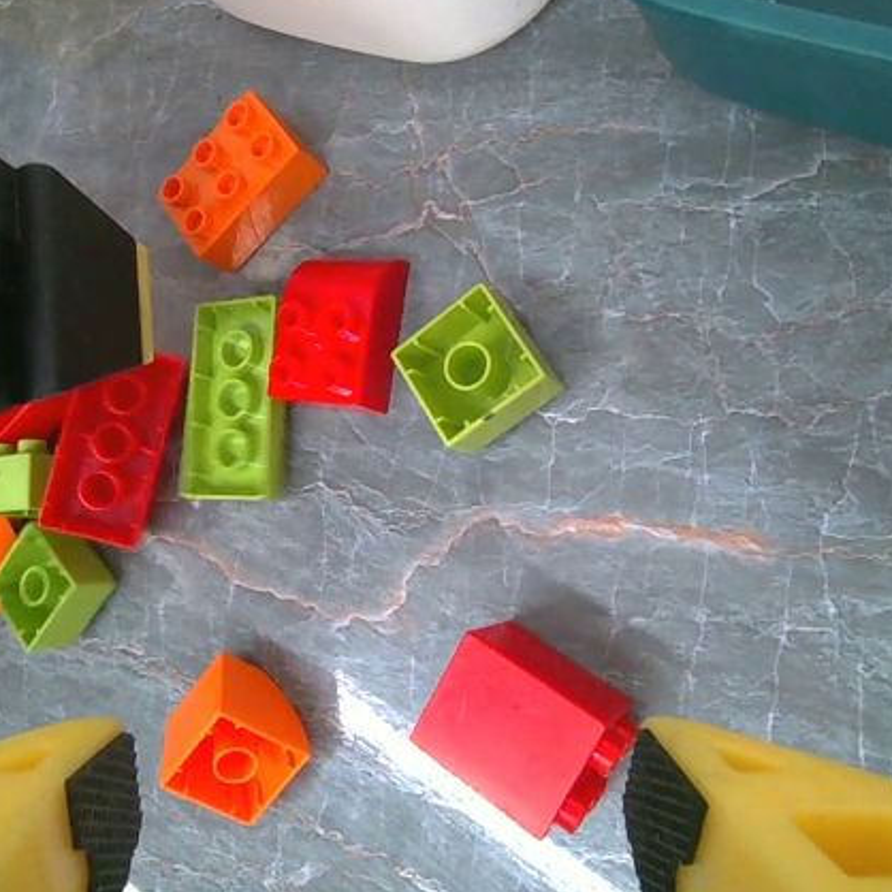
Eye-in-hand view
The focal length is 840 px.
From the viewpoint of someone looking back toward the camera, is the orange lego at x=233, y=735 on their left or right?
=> Right.
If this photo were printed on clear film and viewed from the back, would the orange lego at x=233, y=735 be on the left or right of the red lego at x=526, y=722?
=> Right.
